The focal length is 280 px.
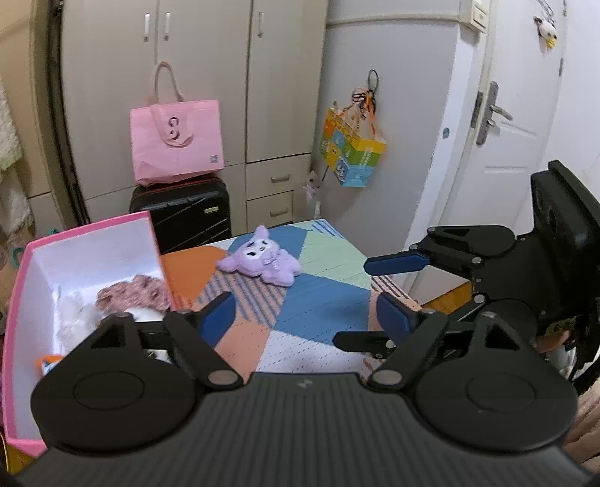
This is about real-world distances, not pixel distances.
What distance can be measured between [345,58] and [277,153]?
52.3 cm

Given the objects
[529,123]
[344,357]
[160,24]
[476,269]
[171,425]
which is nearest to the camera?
[171,425]

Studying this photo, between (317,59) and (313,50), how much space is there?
0.158ft

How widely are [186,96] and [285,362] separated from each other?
94.0 centimetres

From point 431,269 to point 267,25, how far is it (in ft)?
3.90

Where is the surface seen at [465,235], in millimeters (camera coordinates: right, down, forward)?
(134, 4, 203)

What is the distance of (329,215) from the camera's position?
4.441 ft

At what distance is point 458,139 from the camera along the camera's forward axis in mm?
742

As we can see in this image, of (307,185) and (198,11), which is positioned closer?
(198,11)

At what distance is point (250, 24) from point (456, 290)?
159.8 cm

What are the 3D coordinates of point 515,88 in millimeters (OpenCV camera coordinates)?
(763, -513, 690)

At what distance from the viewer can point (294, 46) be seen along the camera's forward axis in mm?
970

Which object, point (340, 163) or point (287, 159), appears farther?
point (287, 159)

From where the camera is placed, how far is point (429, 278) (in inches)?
44.00

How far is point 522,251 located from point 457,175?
782 millimetres

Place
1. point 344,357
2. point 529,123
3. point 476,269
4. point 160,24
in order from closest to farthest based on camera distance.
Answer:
point 476,269
point 344,357
point 160,24
point 529,123

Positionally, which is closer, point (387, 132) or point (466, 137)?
point (466, 137)

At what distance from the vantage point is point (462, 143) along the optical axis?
2.488 ft

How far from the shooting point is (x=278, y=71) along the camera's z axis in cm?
100.3

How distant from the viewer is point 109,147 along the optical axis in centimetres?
79.3

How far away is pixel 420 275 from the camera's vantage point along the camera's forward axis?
1.07 metres

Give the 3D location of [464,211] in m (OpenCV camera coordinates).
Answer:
(0.604, -0.075, 0.928)

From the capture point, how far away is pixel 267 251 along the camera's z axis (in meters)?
0.42
